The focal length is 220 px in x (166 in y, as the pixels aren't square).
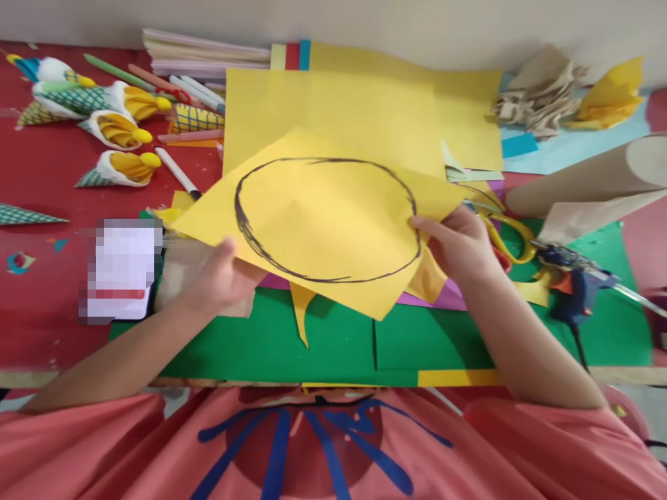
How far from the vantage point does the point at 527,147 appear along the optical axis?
1.196 feet

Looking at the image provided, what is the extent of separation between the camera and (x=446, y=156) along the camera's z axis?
0.329 meters

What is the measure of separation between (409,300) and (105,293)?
1.230 feet

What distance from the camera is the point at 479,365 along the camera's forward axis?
29.9 cm

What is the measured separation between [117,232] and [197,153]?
6.88 inches

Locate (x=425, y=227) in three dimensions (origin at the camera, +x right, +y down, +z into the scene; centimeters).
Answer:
(9.7, -3.2, 24.6)

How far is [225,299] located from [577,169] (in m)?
0.444

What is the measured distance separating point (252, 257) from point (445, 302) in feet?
0.837

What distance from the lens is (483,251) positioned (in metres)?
0.231

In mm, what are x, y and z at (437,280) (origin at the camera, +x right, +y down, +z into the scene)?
(134, 53, 302)

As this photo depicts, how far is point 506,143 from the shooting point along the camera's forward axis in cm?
35.9

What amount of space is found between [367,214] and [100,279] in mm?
331

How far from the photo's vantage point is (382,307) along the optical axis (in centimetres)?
21.5

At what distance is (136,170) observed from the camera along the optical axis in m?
0.241

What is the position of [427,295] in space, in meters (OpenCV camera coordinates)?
(0.119, 0.077, 0.294)

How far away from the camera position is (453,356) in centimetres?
29.5

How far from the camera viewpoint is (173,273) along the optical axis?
25.1 centimetres
